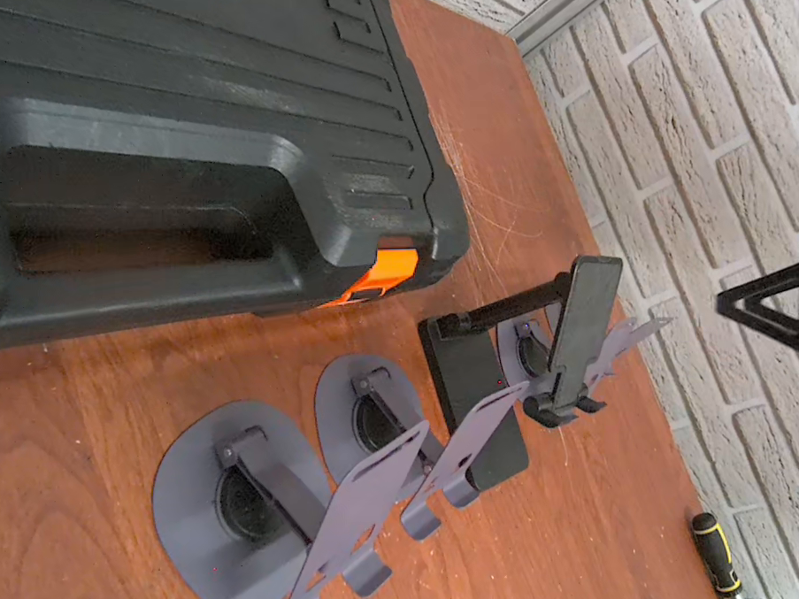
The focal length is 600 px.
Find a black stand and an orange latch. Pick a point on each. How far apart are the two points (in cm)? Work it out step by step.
Black stand: at (458, 344), depth ≈ 42.6 cm
Orange latch: at (394, 266), depth ≈ 31.0 cm
Offset across the image ≈ 5.4 cm
Depth offset = 42.6 - 31.0 = 11.6 cm
Distance = sqrt(offset across the image^2 + depth offset^2) = sqrt(5.4^2 + 11.6^2) = 12.8 cm
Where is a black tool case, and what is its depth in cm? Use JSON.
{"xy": [34, 97], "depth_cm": 18.4}
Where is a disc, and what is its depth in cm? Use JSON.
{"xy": [234, 547], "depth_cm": 26.0}
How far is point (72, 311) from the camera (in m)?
0.198
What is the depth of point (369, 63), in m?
0.332
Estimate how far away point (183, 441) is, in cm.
25.9
